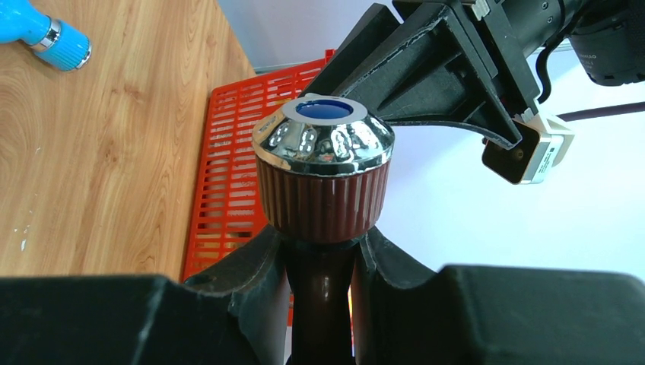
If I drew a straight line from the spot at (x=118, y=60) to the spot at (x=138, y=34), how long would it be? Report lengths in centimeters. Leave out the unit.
5.9

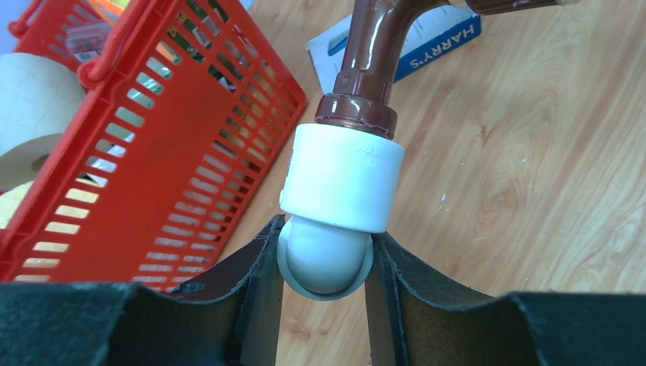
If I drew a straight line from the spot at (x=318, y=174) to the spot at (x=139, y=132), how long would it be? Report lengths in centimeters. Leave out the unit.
25.6

